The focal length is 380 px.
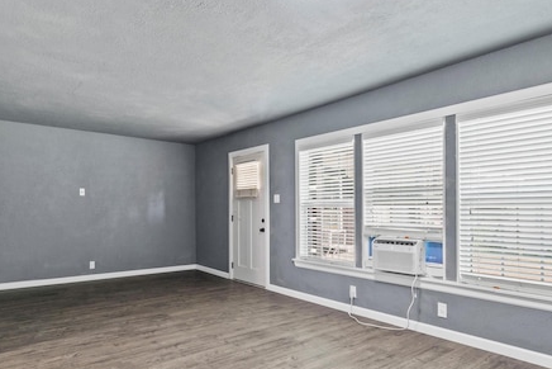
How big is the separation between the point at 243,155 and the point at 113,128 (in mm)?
2114

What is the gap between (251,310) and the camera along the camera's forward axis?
446 centimetres

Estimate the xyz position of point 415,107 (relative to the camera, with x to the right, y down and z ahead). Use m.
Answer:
(1.36, -0.74, 3.80)

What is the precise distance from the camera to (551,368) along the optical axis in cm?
276

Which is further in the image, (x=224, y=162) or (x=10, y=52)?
(x=224, y=162)

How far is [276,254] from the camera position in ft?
17.8

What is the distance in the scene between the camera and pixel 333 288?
178 inches

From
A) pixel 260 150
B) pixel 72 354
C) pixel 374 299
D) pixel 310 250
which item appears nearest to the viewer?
pixel 72 354

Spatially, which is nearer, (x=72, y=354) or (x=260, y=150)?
(x=72, y=354)

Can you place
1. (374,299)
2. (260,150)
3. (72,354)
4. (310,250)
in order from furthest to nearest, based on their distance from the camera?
(260,150) > (310,250) > (374,299) > (72,354)

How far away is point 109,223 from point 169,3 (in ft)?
16.1

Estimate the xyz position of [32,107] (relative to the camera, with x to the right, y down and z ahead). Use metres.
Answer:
(-3.08, -0.96, 4.94)

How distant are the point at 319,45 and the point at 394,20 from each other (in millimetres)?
611

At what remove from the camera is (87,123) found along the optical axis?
5.85 meters

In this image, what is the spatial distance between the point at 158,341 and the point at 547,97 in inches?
148

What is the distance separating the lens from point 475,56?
336cm

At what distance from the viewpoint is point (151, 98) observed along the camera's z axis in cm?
453

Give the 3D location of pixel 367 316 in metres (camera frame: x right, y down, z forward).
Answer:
(1.00, 1.45, 4.09)

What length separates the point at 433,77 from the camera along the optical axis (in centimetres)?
368

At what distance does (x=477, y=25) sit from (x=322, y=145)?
2225 mm

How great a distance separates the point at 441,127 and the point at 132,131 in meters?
4.79

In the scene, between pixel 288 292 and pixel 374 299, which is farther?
pixel 288 292

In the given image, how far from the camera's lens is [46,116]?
538 cm
